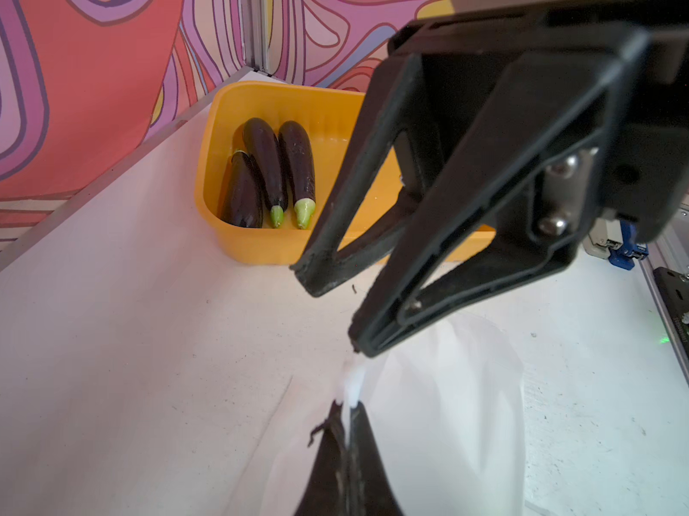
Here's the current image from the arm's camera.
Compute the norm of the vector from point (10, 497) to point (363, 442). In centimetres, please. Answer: 26.4 centimetres
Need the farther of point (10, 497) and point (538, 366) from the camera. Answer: point (538, 366)
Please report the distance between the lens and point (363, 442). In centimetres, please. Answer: 7.5 centimetres
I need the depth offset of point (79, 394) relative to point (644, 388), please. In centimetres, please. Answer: -9.2 centimetres
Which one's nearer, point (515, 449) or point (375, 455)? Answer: point (375, 455)
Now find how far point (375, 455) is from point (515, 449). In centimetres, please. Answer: 25.9 centimetres
